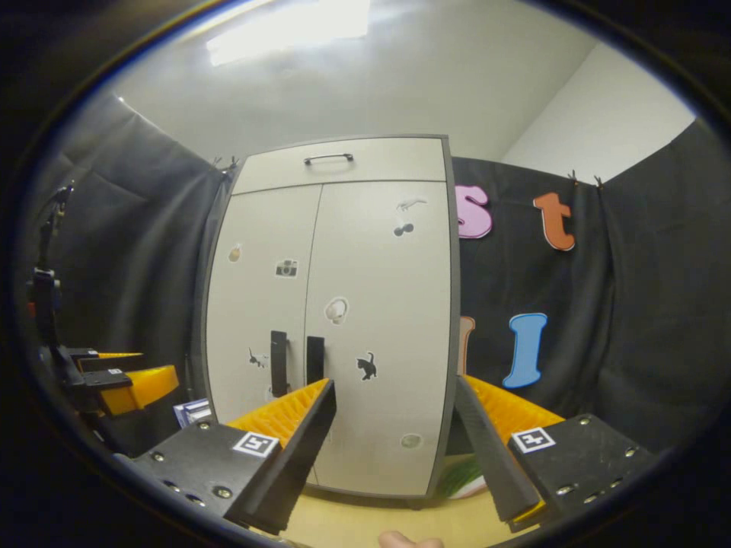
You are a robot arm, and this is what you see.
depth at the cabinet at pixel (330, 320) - 41.9 centimetres
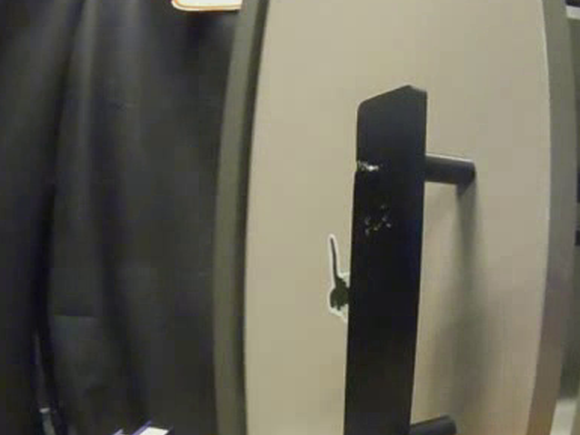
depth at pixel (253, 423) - 31.9 centimetres
